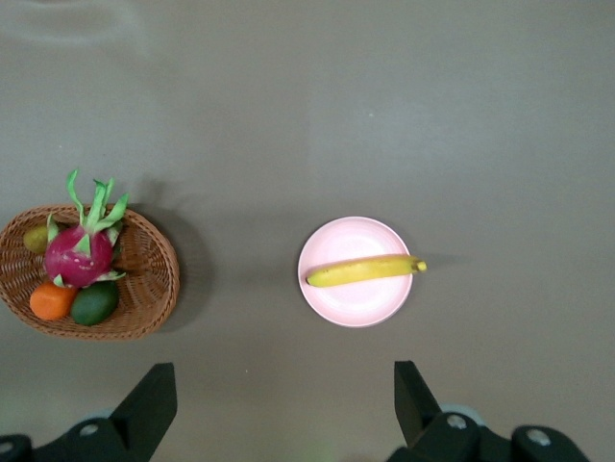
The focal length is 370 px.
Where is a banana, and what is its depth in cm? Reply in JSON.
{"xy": [347, 271], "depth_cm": 60.7}
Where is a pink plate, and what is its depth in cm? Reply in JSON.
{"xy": [361, 303], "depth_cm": 66.3}
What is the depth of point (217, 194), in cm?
66.6
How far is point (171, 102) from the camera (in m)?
0.649
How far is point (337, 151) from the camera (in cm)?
63.5
